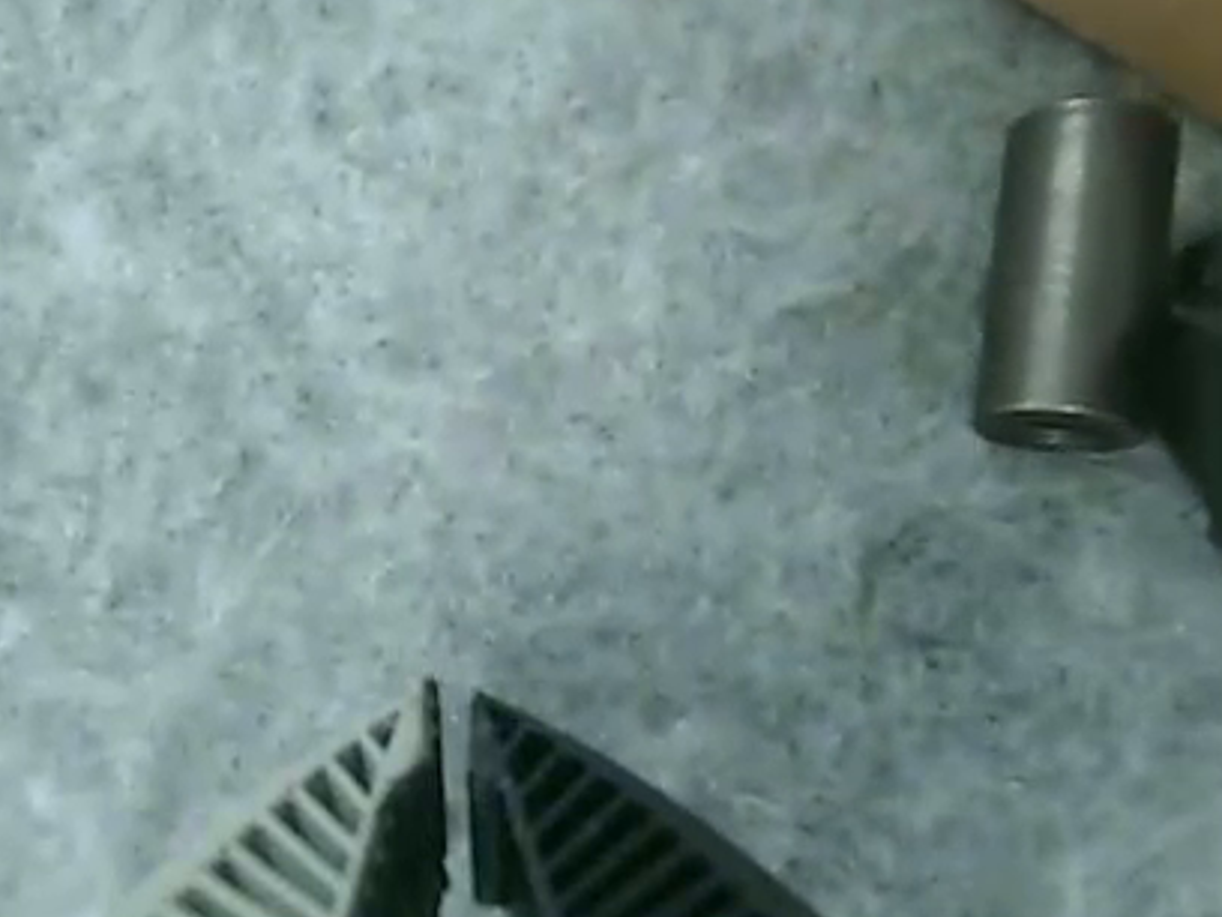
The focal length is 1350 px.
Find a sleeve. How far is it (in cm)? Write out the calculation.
Location: (1070, 274)
Opposite edges: (1053, 448), (1102, 101)
Size in pixels = √((1102 − 1053)² + (448 − 101)²) = 350 px
Real size ≈ 3.6 cm
Depth = focal length × real size / size in pixels = 1350 × 3.6 / 350 = 13.9 cm
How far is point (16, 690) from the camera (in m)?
0.141
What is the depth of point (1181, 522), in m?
0.153
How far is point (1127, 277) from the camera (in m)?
0.141
